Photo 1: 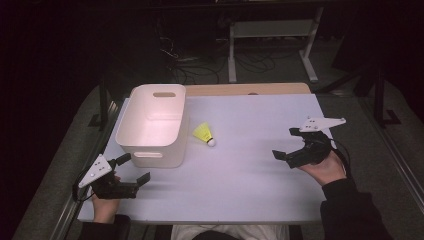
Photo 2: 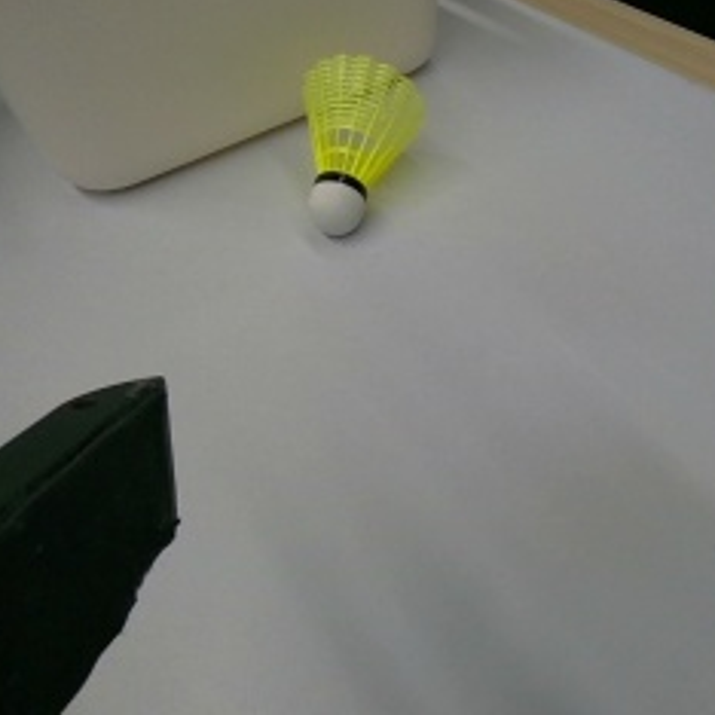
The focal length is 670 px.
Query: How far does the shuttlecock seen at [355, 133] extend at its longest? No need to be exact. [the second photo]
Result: roughly 7 centimetres
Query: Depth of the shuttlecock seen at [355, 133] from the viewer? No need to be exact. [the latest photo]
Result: roughly 32 centimetres
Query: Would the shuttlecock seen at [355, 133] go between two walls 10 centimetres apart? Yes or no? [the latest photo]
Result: yes
